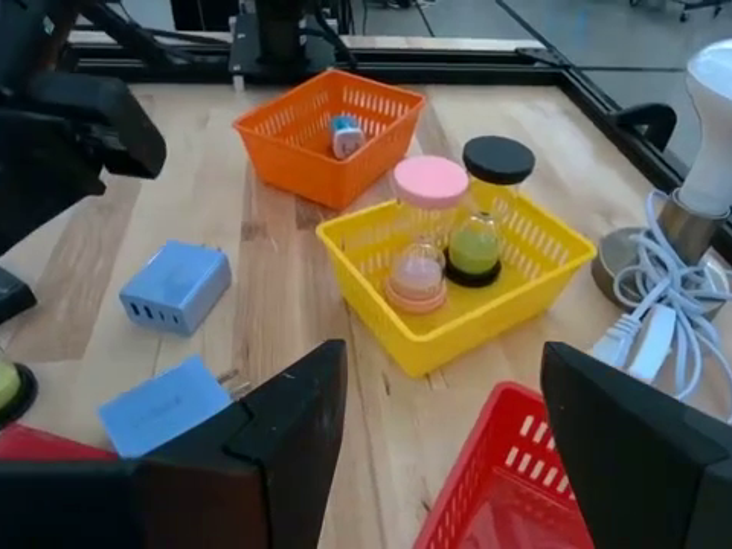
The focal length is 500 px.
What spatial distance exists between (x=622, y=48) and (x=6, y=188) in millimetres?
3928

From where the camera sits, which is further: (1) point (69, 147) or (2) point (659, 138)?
(2) point (659, 138)

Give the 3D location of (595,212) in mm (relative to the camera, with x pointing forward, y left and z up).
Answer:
(446, -214, 57)

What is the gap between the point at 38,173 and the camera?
0.224m

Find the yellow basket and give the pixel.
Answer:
(366, 275)

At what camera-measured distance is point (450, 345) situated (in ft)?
0.936

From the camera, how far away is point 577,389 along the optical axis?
0.281ft

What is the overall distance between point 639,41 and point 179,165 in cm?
394.4

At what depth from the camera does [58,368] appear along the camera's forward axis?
30.3 cm

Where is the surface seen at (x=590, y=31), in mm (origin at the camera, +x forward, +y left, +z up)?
(3500, -1647, 1778)

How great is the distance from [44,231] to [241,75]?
29.1cm

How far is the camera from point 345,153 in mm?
477

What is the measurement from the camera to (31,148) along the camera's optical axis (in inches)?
8.32

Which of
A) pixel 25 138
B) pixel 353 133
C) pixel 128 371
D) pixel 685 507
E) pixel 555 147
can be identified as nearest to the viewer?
pixel 685 507

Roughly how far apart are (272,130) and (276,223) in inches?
3.93

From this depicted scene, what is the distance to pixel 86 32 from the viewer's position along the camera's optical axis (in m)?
0.654

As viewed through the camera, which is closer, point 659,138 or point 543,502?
point 543,502

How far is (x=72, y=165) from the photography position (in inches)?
8.86
